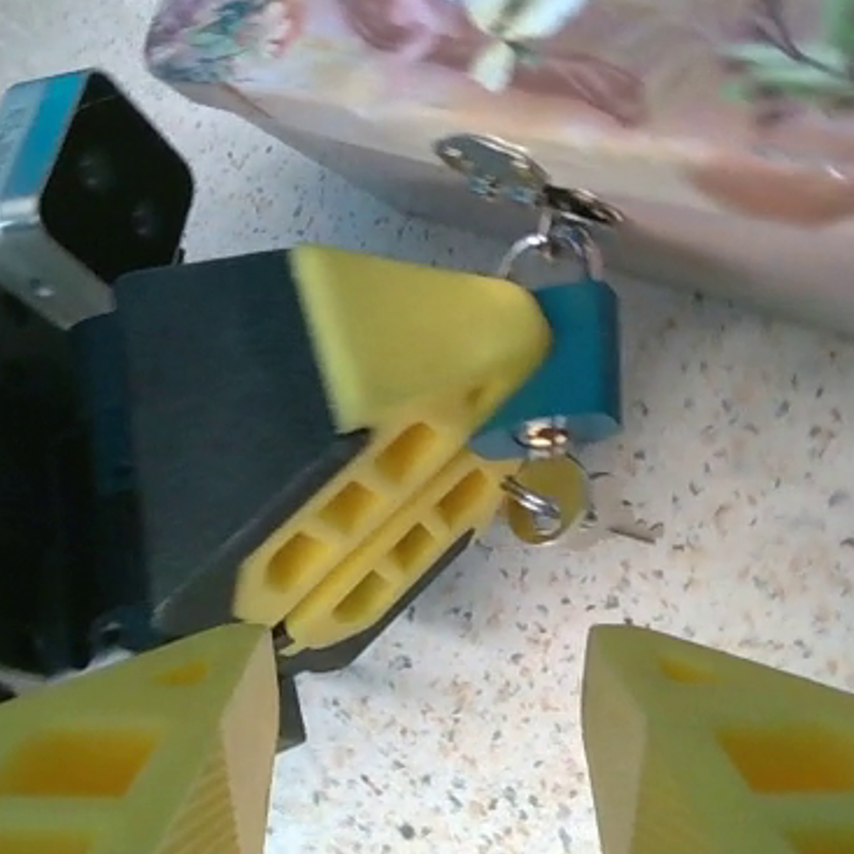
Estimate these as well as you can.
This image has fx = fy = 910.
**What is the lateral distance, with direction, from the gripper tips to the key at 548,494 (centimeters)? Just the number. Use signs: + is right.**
1.8

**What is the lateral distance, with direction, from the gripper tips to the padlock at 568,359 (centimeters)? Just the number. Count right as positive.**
2.2

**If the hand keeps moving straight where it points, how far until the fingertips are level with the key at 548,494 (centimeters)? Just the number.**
4.4

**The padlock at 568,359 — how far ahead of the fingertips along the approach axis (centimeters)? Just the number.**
5.5

